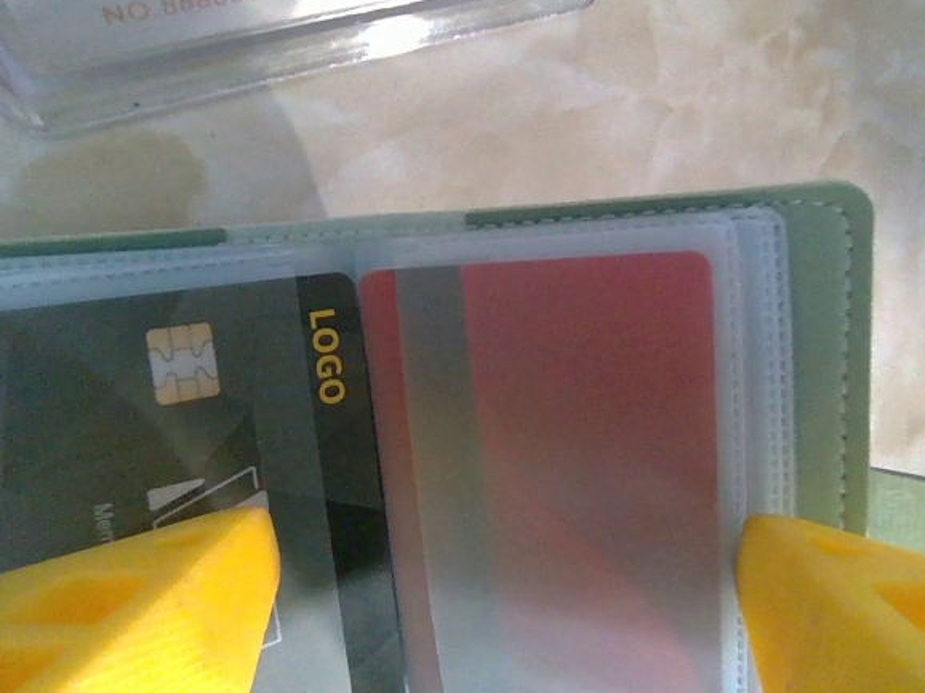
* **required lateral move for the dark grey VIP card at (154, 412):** Left
